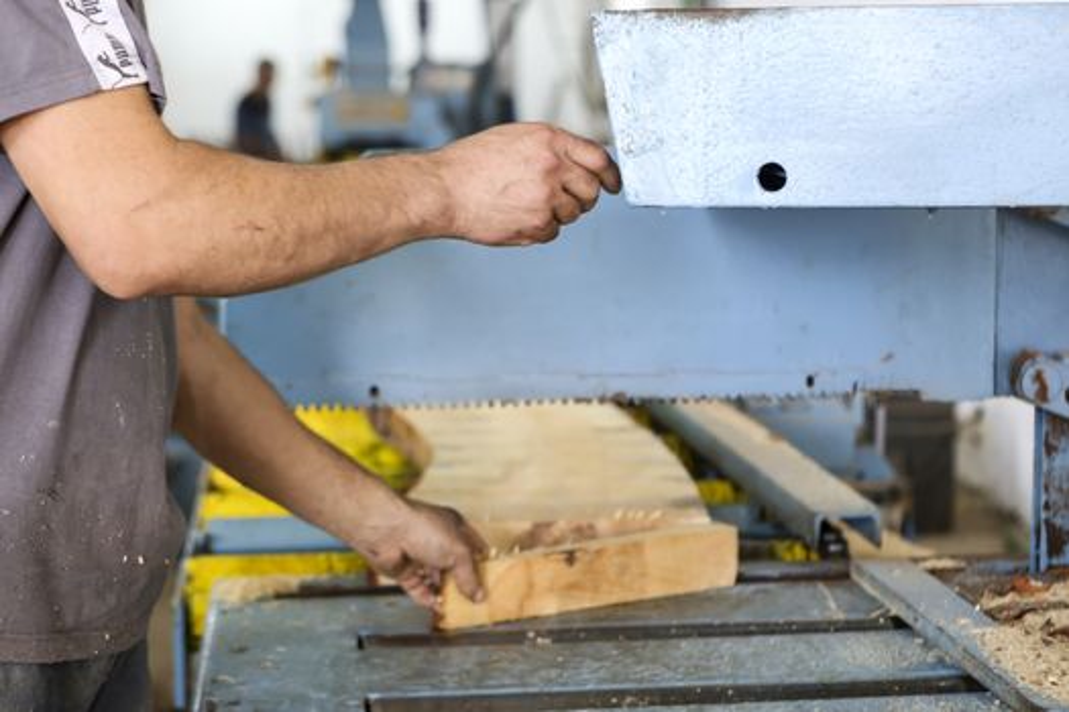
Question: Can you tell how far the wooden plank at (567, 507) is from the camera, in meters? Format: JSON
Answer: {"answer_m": 2.08}

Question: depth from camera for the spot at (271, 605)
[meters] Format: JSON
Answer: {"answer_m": 1.91}

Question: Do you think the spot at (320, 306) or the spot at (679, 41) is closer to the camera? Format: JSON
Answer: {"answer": "spot at (679, 41)"}

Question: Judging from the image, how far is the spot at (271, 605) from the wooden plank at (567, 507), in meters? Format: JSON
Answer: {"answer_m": 0.31}

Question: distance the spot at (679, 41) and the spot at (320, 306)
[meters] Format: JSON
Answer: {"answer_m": 0.50}

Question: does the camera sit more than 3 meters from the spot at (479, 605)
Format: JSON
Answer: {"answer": false}

